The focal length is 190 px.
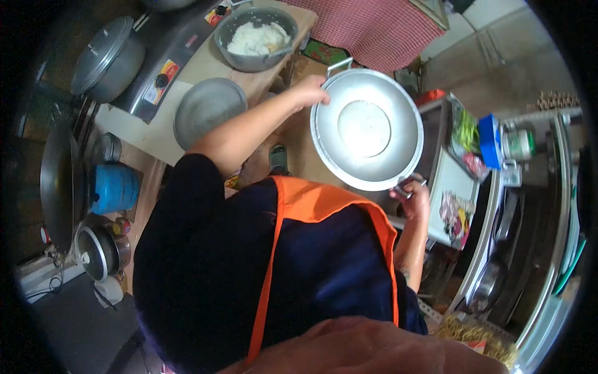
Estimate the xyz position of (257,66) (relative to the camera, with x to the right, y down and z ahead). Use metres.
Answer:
(-0.145, -0.426, 0.541)

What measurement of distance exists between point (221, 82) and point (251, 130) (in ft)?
1.226

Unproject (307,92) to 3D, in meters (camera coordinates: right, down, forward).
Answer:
(0.014, -0.180, 0.317)

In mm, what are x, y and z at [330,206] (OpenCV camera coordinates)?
(45, 22, 285)

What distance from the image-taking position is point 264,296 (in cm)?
14.3

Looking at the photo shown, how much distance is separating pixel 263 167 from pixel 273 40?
2.582ft

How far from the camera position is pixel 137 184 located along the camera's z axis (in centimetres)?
60.2

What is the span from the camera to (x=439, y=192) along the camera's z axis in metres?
0.560

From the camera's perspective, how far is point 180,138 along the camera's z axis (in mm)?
552

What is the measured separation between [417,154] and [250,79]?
1.898 ft

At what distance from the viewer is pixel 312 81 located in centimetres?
32.6

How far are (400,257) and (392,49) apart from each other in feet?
4.182

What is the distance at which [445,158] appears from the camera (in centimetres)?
55.7

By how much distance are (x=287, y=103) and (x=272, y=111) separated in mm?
31

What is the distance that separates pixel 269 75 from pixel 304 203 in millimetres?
550

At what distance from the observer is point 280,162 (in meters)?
1.188

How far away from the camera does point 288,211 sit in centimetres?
25.1

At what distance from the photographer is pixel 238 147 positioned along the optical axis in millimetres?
302
